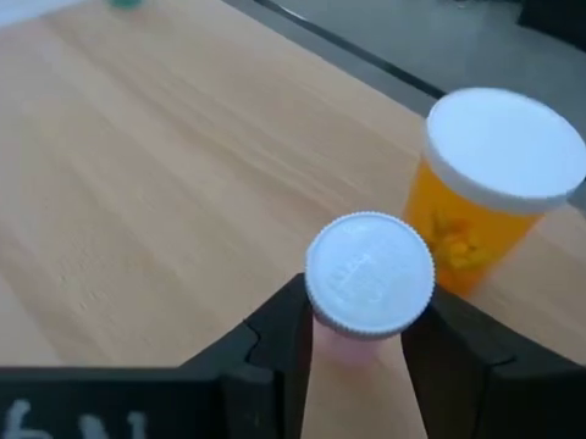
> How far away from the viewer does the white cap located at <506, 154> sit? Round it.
4 inches
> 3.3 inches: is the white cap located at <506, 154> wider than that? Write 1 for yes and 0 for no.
0
